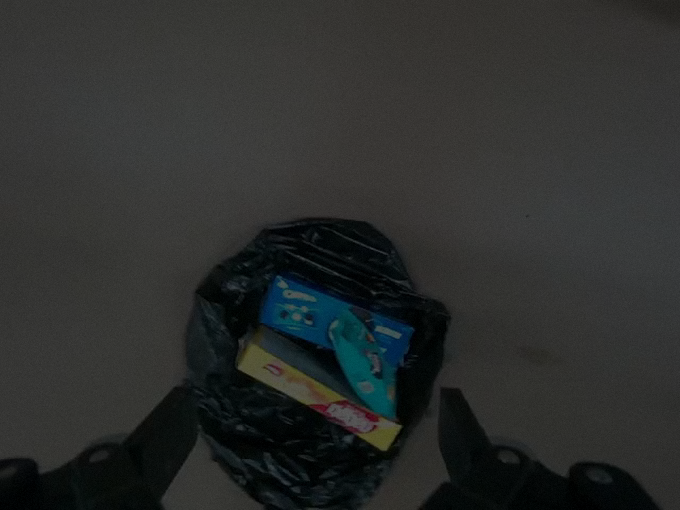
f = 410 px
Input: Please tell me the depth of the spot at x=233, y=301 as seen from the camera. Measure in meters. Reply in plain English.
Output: It's roughly 0.491 metres from the lens.
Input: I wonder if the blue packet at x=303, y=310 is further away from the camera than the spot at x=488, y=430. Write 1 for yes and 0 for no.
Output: 0
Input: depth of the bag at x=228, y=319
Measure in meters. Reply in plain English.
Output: Somewhere near 0.493 metres.
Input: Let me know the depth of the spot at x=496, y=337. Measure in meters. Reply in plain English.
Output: It's roughly 0.564 metres from the lens.
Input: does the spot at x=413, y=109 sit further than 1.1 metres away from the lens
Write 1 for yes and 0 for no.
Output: 0
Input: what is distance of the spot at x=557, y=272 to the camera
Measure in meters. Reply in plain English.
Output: About 0.553 metres.
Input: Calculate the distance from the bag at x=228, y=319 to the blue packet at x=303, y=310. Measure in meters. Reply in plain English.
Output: I'd say 0.090 metres.
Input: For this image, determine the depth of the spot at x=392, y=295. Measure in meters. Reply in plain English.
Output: Close to 0.502 metres.
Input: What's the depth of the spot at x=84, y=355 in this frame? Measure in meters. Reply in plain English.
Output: The depth is 0.542 metres.
